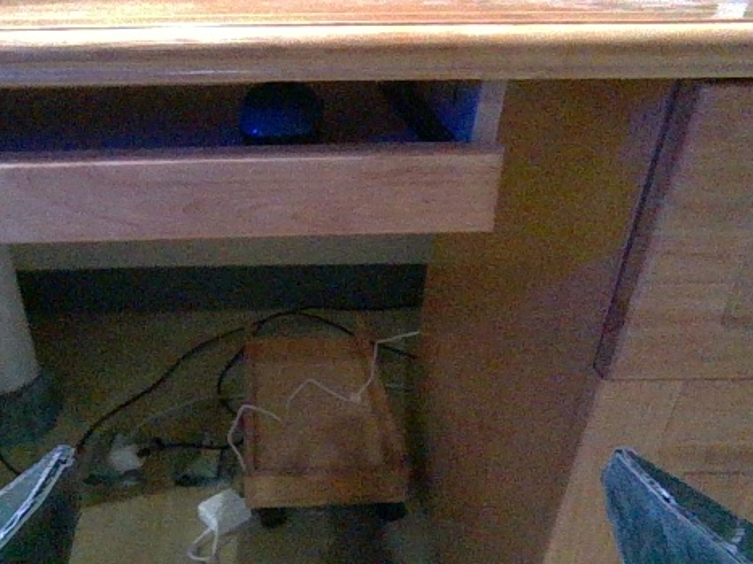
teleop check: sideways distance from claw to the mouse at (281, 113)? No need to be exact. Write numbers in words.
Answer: Left: one centimetre
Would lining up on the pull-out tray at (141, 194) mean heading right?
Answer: No
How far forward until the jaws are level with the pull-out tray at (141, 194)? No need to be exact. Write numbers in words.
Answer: Twenty-six centimetres
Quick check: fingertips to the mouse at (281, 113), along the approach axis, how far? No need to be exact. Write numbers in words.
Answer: Twenty-nine centimetres
